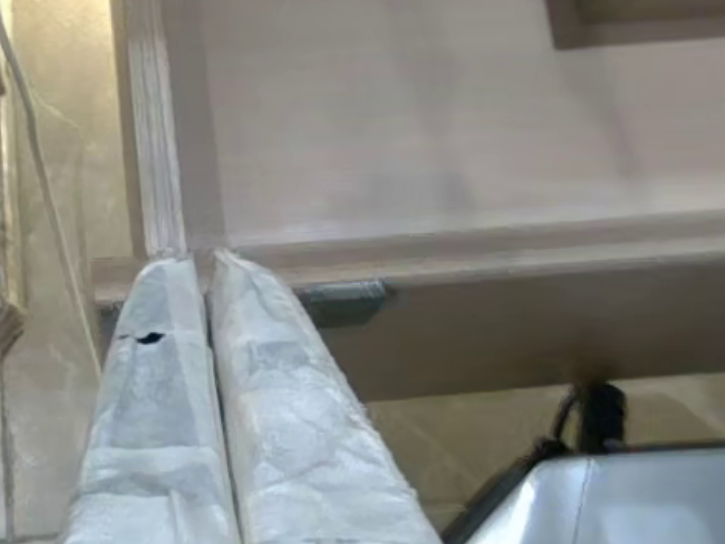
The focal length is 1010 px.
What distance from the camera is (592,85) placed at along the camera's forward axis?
0.51 metres

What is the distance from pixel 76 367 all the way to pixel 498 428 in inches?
10.63

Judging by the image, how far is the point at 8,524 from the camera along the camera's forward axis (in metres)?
0.56

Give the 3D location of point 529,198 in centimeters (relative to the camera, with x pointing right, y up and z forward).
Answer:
(6.9, 3.1, 48.0)

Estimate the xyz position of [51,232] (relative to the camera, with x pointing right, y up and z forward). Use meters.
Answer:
(-0.207, 0.026, 0.634)

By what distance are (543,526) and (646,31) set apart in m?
0.24

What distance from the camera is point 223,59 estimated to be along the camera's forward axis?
1.532 feet

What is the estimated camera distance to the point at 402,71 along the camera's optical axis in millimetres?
485

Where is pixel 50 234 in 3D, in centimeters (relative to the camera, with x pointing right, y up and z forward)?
(-20.8, 2.5, 63.3)

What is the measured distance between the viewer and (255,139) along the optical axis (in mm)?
459

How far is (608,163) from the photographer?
49.6 centimetres

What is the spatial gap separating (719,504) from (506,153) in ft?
0.57

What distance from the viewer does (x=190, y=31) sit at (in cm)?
46.9

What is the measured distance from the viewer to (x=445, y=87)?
0.49 meters

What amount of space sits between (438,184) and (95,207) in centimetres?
27.4

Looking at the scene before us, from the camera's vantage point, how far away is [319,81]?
474mm
